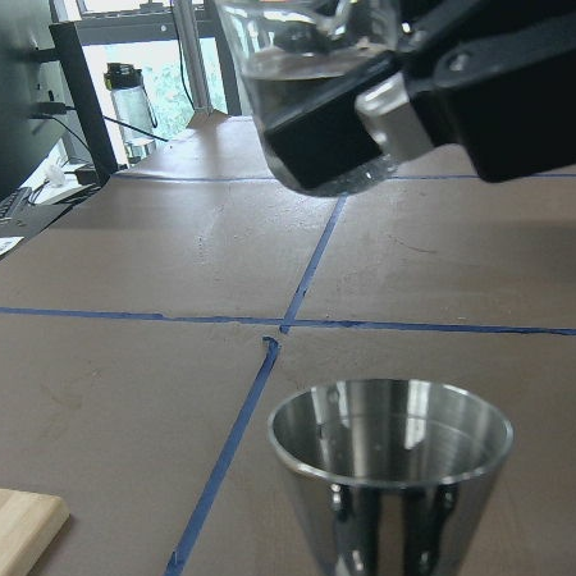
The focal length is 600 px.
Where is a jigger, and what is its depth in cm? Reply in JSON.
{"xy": [392, 508], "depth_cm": 18.7}
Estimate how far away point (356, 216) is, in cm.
77.6
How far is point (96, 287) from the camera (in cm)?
66.5
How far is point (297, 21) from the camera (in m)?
0.14
